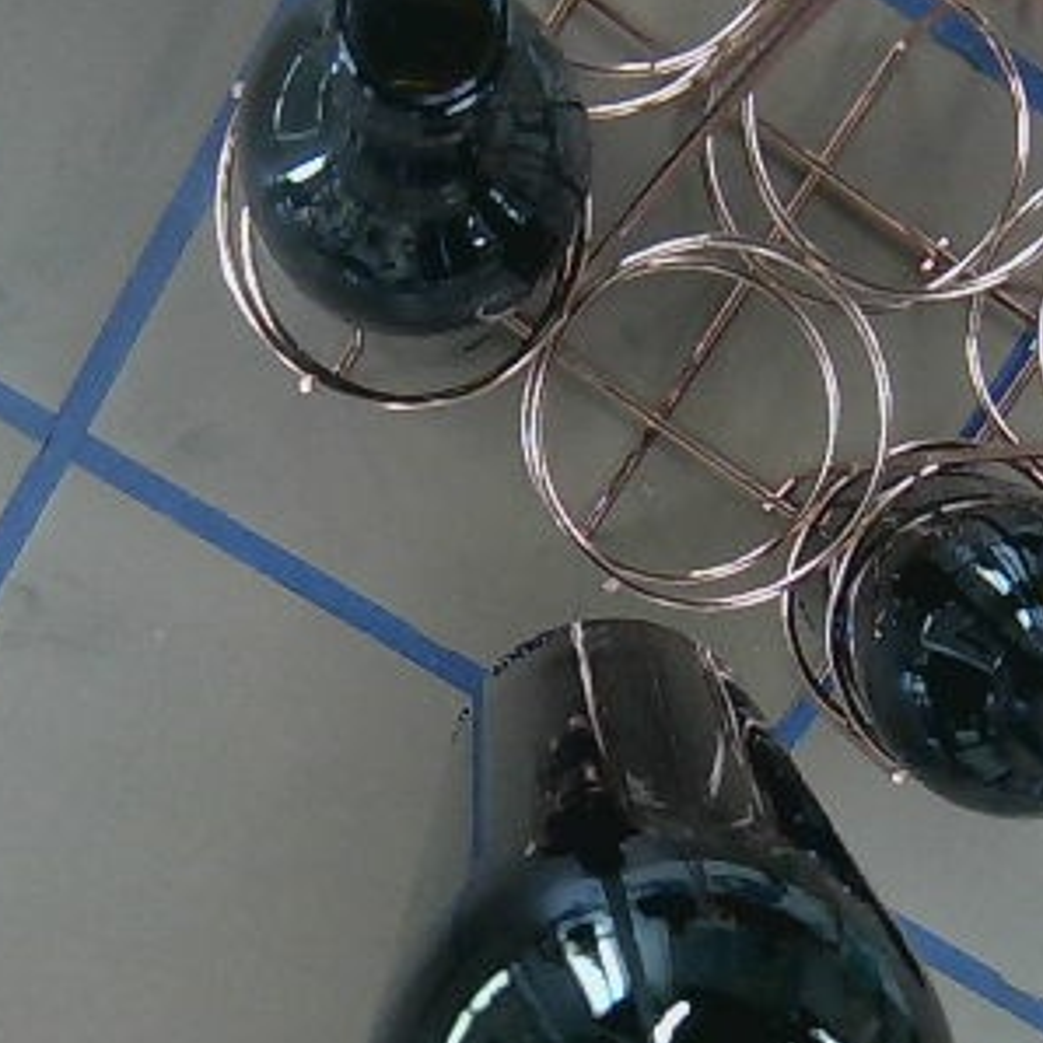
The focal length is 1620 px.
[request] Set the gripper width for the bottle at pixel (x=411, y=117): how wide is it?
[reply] Close to 6.9 centimeters.
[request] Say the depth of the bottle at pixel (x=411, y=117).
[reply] Its depth is about 24.0 centimeters.
